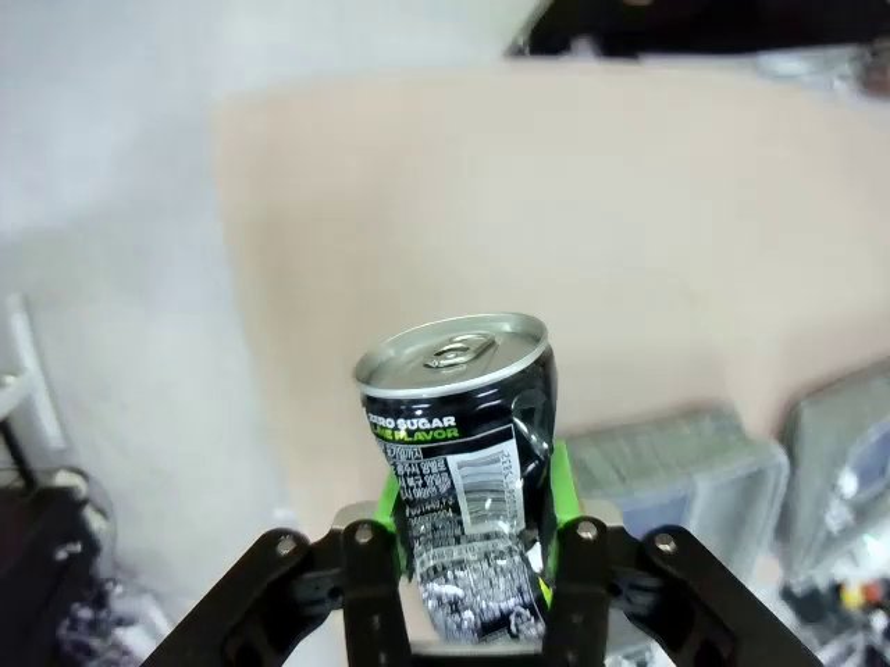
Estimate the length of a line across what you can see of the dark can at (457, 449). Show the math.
True size: about 4.3 cm
Edge pixels: (392, 469), (554, 421)
Apparent size = sqrt((554 - 392)^2 + (469 - 421)^2) = 169 px
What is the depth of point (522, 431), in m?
0.117
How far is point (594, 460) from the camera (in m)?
0.340
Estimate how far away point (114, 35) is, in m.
0.876
